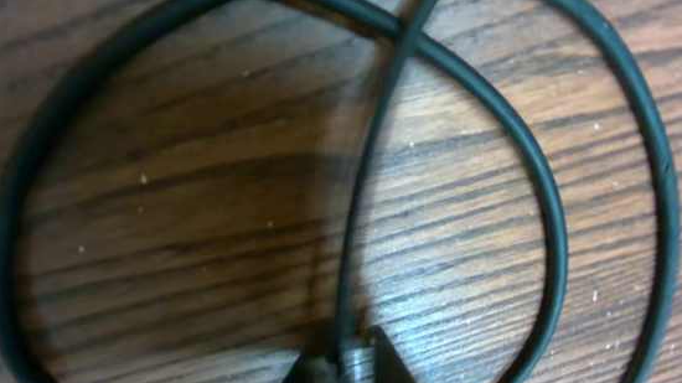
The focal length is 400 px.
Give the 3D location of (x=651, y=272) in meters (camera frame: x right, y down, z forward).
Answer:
(0.087, 0.023, 0.108)

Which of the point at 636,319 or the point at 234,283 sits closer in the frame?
the point at 234,283

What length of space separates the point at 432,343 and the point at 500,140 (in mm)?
54

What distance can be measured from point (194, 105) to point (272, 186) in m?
0.022

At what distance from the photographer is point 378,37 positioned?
8.0 centimetres

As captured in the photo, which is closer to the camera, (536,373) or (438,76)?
(438,76)

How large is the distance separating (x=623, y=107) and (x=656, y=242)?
4.1cm

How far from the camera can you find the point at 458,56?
84mm

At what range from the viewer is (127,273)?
8.6 cm

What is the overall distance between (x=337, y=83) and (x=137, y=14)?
0.125 ft

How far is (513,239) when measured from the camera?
0.322ft

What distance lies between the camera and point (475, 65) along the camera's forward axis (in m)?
0.085

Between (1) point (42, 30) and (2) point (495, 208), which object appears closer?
(1) point (42, 30)

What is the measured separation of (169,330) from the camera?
9.1 cm

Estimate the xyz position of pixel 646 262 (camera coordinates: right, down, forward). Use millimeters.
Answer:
(85, 20, 107)

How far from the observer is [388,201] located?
9.0cm

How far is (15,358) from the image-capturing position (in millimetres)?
85

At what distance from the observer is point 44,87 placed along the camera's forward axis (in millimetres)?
74

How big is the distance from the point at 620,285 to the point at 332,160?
0.089 metres

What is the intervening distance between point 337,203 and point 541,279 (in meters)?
0.059

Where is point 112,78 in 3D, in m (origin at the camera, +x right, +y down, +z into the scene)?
(-0.042, -0.021, 0.075)
